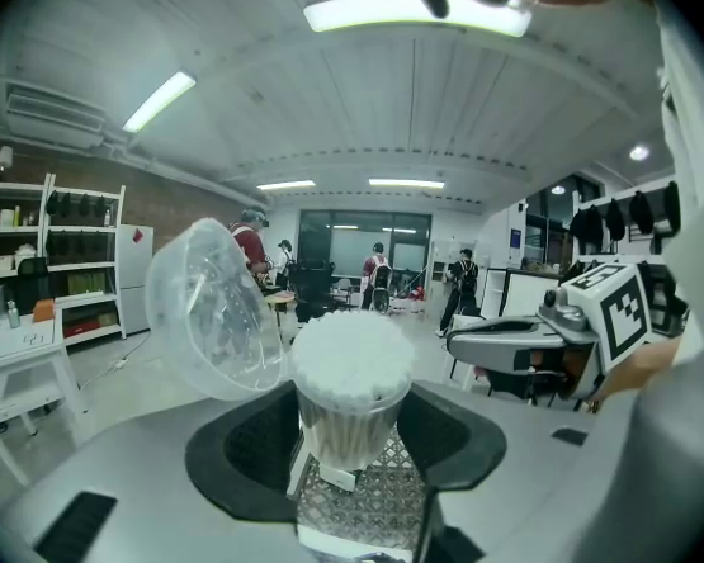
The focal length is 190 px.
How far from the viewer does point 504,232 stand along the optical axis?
159.89 inches

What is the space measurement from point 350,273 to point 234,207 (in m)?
3.471

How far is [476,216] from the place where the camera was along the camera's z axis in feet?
14.021

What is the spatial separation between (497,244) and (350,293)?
3.909 m

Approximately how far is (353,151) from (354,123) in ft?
2.266

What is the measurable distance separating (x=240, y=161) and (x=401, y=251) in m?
4.164

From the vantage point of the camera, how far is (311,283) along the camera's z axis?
8.706 ft

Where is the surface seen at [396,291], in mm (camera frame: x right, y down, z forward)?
(1169, 245, 4964)

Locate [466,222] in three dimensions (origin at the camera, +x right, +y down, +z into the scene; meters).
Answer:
(2.863, -1.498, 4.350)

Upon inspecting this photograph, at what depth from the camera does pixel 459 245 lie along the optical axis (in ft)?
13.617

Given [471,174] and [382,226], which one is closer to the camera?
[471,174]

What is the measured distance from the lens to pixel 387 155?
2.742 meters

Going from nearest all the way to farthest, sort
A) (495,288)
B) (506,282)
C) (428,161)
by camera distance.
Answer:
(506,282) → (495,288) → (428,161)

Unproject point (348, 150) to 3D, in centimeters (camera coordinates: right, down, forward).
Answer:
(-4.7, -211.7, 275.9)

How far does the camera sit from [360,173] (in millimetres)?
3525

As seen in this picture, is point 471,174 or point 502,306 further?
point 471,174

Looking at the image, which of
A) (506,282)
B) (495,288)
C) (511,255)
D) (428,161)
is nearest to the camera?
(506,282)

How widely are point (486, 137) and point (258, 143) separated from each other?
3277mm

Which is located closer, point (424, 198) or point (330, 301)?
point (330, 301)

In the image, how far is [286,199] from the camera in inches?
201.14

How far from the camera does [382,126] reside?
2092 millimetres

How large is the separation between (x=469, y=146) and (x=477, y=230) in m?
2.664

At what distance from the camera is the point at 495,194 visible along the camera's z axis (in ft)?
10.839
